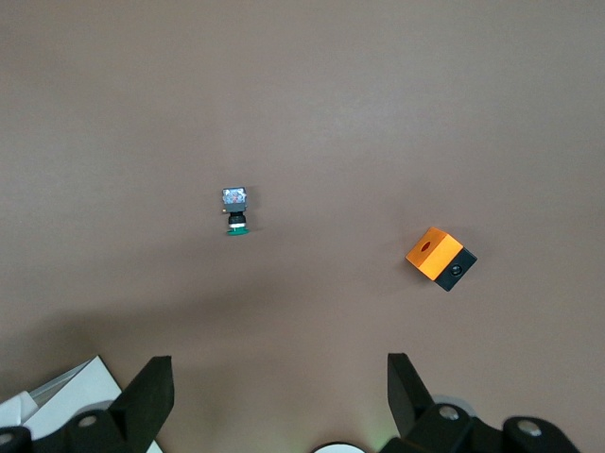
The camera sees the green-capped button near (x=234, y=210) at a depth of 0.60 meters.
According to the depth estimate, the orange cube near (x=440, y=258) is 0.57 meters from the camera.
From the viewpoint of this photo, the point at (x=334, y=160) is 0.62 meters away.
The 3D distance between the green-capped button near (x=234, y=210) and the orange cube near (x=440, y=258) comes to 0.34 meters.
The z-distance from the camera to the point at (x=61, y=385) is 0.59 meters.
